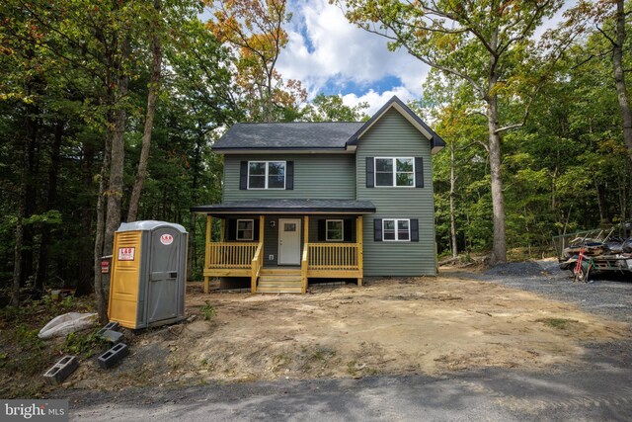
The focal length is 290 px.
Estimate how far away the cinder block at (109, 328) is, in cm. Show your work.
Opposite edges: (98, 332), (119, 327)
Physical size ≈ 37.7 cm
Size in pixels = √((119 - 98)² + (332 - 327)²) = 22 px
Depth = focal length · physical size / size in pixels = 290 · 37.7 / 22 = 497.0 cm
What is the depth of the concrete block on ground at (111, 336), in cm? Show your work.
Opposite edges: (100, 334), (123, 339)
Physical size ≈ 36.1 cm
Size in pixels = √((123 - 100)² + (339 - 334)²) = 24 px
Depth = focal length · physical size / size in pixels = 290 · 36.1 / 24 = 436.2 cm
